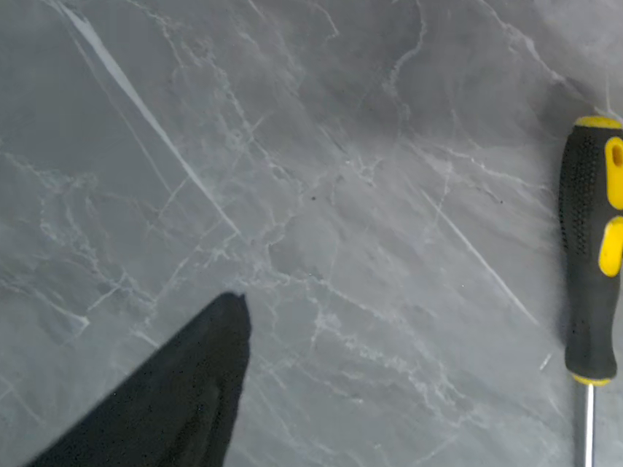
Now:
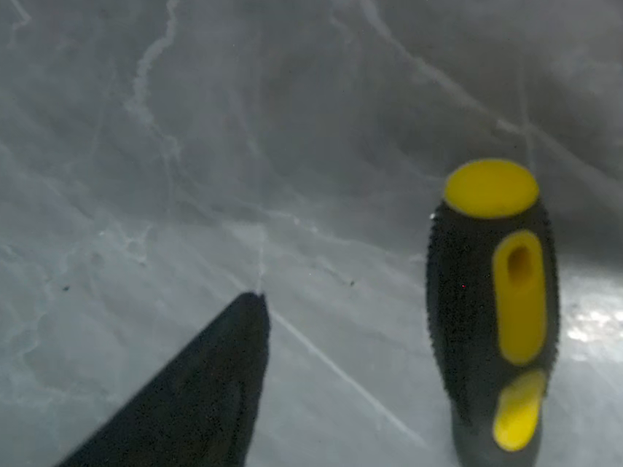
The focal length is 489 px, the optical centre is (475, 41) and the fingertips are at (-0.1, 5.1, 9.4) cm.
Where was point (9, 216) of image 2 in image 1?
[289, 147]
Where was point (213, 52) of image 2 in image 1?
[440, 59]
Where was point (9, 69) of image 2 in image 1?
[318, 59]
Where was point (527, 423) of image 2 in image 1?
[617, 257]
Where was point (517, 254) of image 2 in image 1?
[616, 149]
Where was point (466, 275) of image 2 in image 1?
[590, 156]
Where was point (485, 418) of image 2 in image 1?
[595, 247]
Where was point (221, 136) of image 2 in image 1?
[436, 106]
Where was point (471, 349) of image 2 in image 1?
[591, 197]
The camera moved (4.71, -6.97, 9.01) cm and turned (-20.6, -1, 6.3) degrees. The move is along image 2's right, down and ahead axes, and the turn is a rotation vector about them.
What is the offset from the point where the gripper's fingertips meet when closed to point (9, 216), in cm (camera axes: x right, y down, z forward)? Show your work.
Match in image 1: (289, 147)
Lens distortion: small
Without the rotation = (289, 147) rotated by (20.6, 1, -6.3) degrees = (305, -12)
Shift in x = 305 - 9 = 296 px
Pixels from centre = 305 - 475 = -170 px
Depth = (focal length * move right - pixels from centre * move ahead) / shift = (489 * 4.71 - (-170) * 9.01) / 296 = (2303.19 - (-1531.7)) / 296 = 3834.89 / 296 = 13.0 cm
Right of the camera: about -12.4 cm
Down from the camera: about 4.3 cm
From the fingertips = (right, down, depth) - fingertips = (-12.4, 4.3, 13.0) - (-0.1, 5.1, 9.4) = (-12.3, -0.8, 3.6) cm
Would closing now pinch that exact spot? no
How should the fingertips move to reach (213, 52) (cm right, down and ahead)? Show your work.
Match in image 1: (440, 59)
Lens distortion: small
Without the rotation = (440, 59) rotated by (20.6, 1, -6.3) degrees = (439, -119)
Shift in x = 439 - 213 = 226 px
Pixels from centre = 439 - 475 = -36 px
Depth = (focal length * move right - pixels from centre * move ahead) / shift = (489 * 4.71 - (-36) * 9.01) / 226 = (2303.19 - (-324.36)) / 226 = 2627.55 / 226 = 11.6 cm
Right of the camera = (x - centre x) * depth / focal length = (213 - 475) * 11.6 / 489 = -6.2 cm
Down from the camera = (y - centre y) * depth / focal length = (52 - 41) * 11.6 / 489 = 0.3 cm
From the fingertips = (right, down, depth) - fingertips = (-6.2, 0.3, 11.6) - (-0.1, 5.1, 9.4) = (-6.1, -4.8, 2.2) cm
Would closing now pinch that exact spot? no
